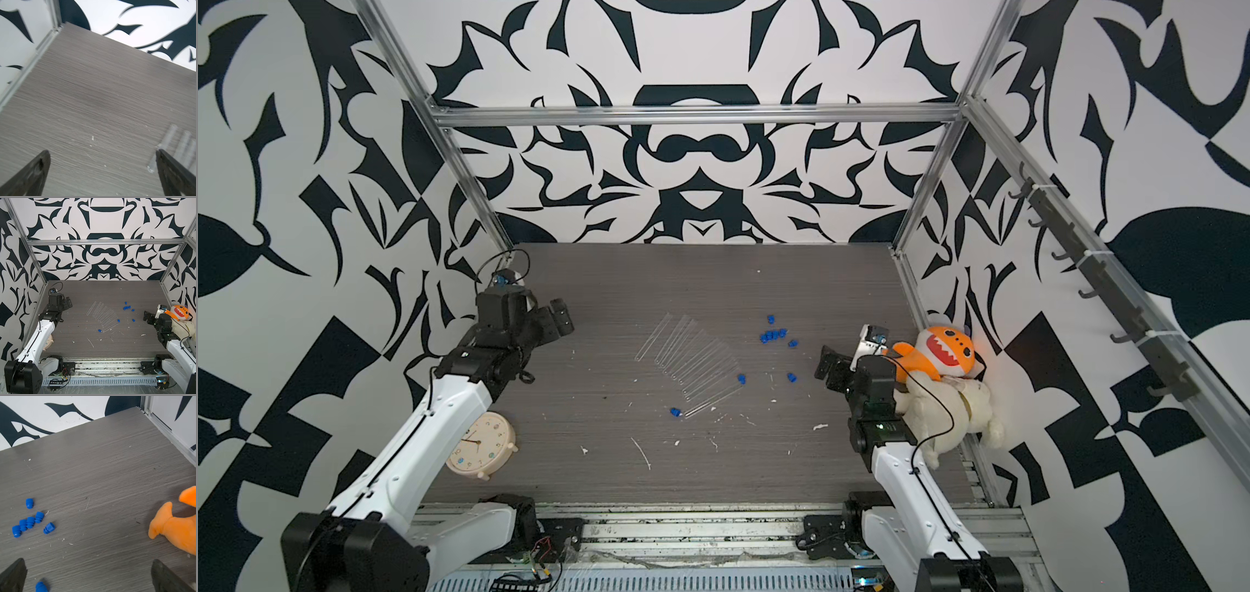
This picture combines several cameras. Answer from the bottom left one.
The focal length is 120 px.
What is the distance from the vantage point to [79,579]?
0.199m

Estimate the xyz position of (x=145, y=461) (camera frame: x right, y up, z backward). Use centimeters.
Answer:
(11.9, 7.5, -31.9)

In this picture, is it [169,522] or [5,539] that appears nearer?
[169,522]

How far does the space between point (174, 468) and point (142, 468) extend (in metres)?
0.070

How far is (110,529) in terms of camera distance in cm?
23.5

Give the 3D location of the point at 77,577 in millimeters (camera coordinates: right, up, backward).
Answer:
(-33, -126, -201)

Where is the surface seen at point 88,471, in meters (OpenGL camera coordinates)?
(-0.027, 0.056, -0.333)

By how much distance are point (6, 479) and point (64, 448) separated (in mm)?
204

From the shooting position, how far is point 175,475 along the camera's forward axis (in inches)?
11.04

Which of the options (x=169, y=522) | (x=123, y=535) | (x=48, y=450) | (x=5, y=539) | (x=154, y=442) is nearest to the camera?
(x=169, y=522)

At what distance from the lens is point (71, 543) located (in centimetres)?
23.3

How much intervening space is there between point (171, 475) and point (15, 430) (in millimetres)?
544

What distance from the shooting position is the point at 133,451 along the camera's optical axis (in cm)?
34.9

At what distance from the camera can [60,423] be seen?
1.569ft

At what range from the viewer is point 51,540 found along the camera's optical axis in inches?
9.57

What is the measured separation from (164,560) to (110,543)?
3.31 inches

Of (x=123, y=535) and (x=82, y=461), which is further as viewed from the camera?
(x=82, y=461)

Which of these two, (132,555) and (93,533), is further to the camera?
(93,533)

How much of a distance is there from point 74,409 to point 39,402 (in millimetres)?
119

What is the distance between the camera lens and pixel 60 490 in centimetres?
31.0

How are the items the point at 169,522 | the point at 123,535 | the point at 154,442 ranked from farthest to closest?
the point at 154,442 → the point at 123,535 → the point at 169,522

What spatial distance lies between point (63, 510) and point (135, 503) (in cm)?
15.4

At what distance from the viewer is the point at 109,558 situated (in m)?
0.208
